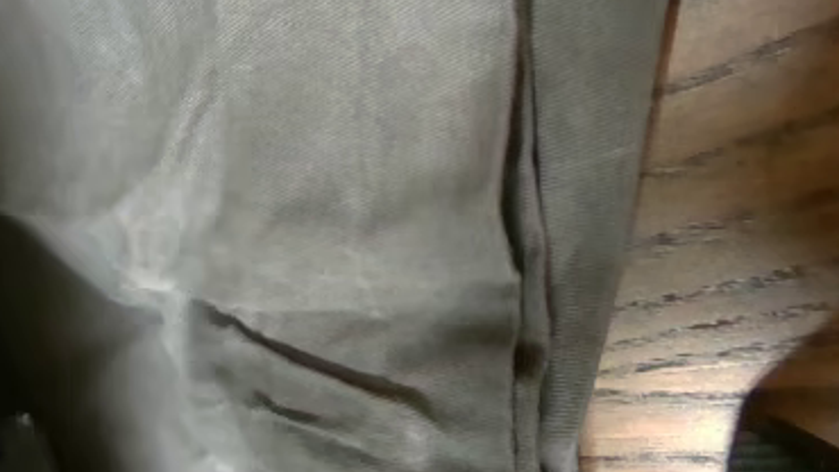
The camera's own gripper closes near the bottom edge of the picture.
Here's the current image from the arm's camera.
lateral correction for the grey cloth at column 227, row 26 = left
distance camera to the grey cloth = 11.0 centimeters
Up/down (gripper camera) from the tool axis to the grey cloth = up
